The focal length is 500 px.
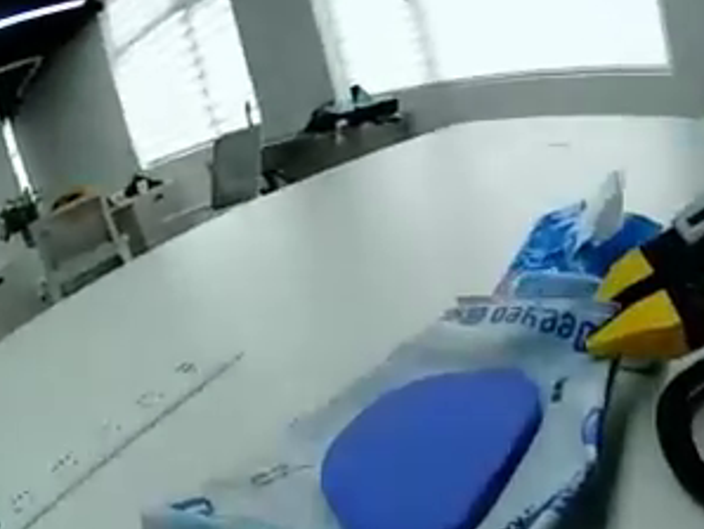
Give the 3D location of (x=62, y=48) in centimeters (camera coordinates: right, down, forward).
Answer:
(-291.7, -236.4, 417.2)

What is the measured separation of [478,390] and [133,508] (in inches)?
7.86

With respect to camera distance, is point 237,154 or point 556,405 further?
point 237,154

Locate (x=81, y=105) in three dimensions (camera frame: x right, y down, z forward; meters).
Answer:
(-2.615, -1.683, 4.240)

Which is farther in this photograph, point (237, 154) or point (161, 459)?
point (237, 154)

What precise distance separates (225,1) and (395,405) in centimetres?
337.4

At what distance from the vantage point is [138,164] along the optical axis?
4.13 m

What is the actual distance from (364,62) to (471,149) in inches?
65.52

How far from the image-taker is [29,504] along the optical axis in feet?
0.86

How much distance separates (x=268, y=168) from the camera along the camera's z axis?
2669 mm

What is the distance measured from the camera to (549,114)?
2043mm

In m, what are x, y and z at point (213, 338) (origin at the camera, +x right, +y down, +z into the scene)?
(-0.123, 0.063, 0.429)

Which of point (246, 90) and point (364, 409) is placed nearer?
point (364, 409)

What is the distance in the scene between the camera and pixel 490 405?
217 millimetres

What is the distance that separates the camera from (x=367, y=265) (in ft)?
1.65

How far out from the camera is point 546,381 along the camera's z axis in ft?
0.73

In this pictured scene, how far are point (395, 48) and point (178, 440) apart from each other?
245.7cm

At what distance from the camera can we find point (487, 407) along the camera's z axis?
21.6 centimetres

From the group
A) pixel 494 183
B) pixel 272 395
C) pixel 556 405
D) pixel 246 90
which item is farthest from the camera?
pixel 246 90

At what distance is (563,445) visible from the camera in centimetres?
18.1

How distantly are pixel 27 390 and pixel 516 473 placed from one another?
1.656 ft

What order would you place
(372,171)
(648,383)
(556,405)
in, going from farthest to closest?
(372,171) → (648,383) → (556,405)

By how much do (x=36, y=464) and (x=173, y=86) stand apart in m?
3.76
